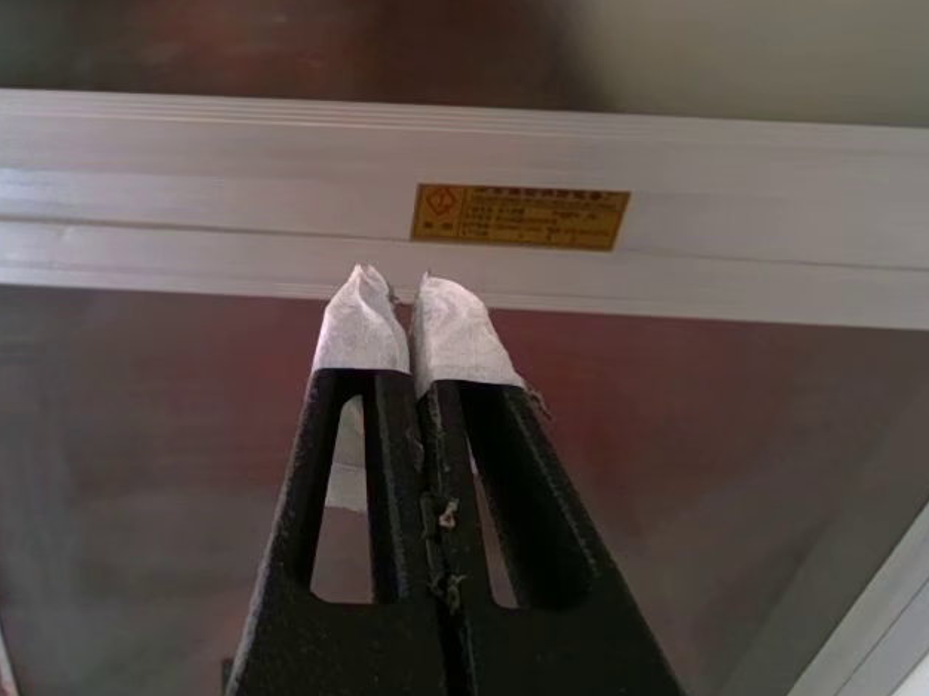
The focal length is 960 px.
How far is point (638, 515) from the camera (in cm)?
52.1
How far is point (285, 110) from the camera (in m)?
0.371
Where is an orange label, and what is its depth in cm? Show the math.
Pixel: (520, 214)
Opposite edges: (413, 213), (624, 222)
Apparent size = sqrt((624 - 413)**2 + (222 - 213)**2) = 211 px
Actual size ~ 8.7 cm
Distance from the camera = focal length * actual size / apparent size = 960 * 8.7 / 211 = 39.6 cm
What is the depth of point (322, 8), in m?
0.347
